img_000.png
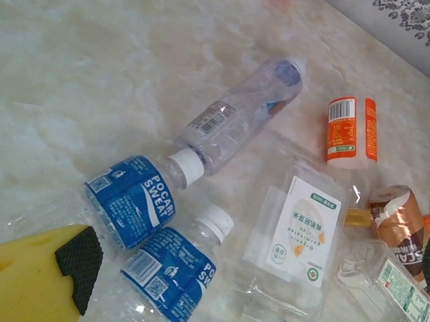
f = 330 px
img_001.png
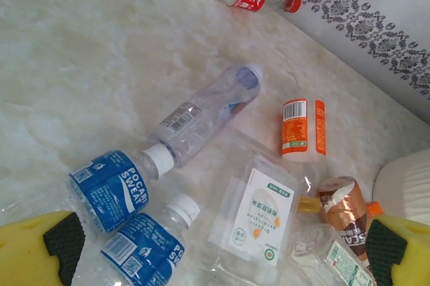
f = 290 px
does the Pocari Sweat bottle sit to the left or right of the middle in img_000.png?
left
